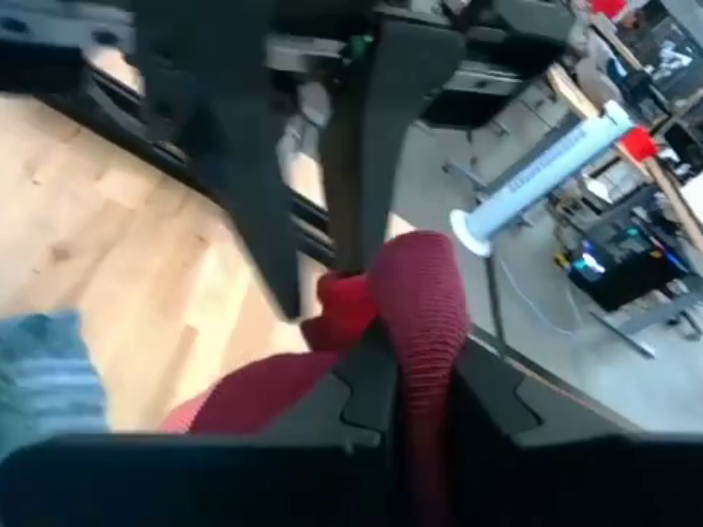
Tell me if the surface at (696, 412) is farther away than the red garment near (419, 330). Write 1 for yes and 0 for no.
1
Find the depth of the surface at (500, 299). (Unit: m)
About 2.344 m from the camera.
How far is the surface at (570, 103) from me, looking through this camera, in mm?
Approximately 2264 mm.
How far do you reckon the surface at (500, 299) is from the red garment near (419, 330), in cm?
roughly 237.5 cm
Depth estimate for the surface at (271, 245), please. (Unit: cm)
Depth: 13.3 cm.
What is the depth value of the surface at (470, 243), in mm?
Roughly 2490 mm from the viewpoint.
